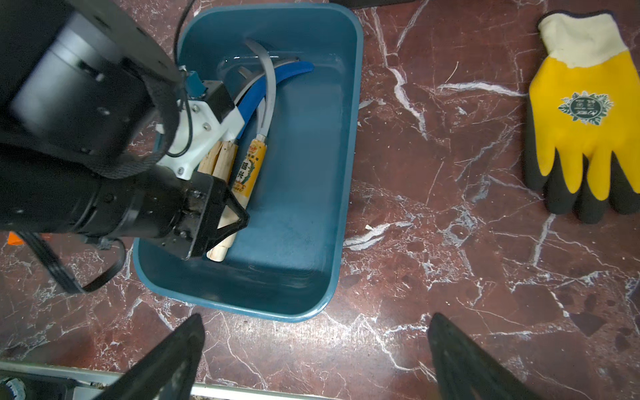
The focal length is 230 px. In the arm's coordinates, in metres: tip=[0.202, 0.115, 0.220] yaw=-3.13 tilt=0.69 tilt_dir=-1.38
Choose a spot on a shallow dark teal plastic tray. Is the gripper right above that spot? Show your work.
Shallow dark teal plastic tray: at (274, 279)
Spot straight below the gripper: (335, 281)
Error right in the picture ≈ -0.086 m
Error up in the picture ≈ -0.008 m
Picture right, in the arm's axes = (cos(yaw), sin(yaw)) = (cos(-3.13), sin(-3.13)) = (-1.000, -0.012)
Picture up, in the arm's axes = (-sin(yaw), cos(yaw)) = (0.012, -1.000)
Move = error right × picture right + error up × picture up = -0.086 × (-1.000, -0.012) + (-0.008) × (0.012, -1.000) = (0.086, 0.009) m
Target = tip + move = (0.202, 0.115) + (0.086, 0.009) = (0.288, 0.124) m
Length of the move = √(0.086² + 0.009²) = 0.086 m
Lined up (within 0.02 m)? 0.086 ≥ 0.02, so no
